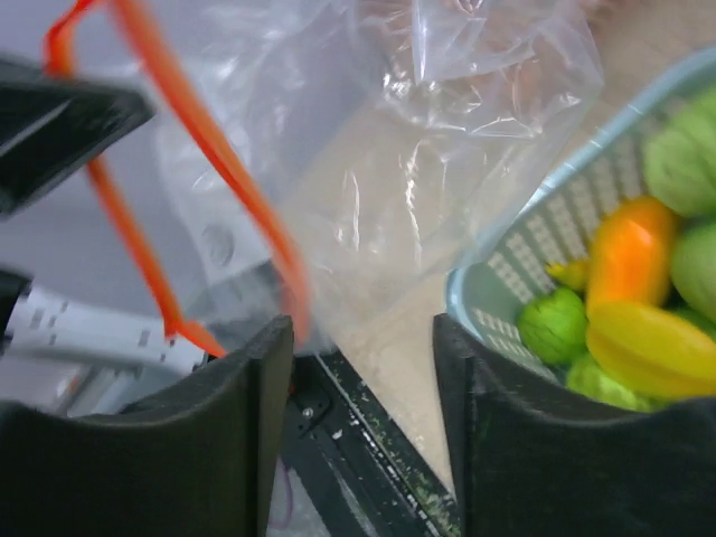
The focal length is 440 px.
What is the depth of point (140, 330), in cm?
48.7
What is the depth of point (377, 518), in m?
0.490
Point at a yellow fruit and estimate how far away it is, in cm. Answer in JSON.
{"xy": [649, 347], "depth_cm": 30.7}
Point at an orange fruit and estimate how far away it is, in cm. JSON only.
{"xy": [629, 252], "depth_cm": 36.1}
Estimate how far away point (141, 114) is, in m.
0.213
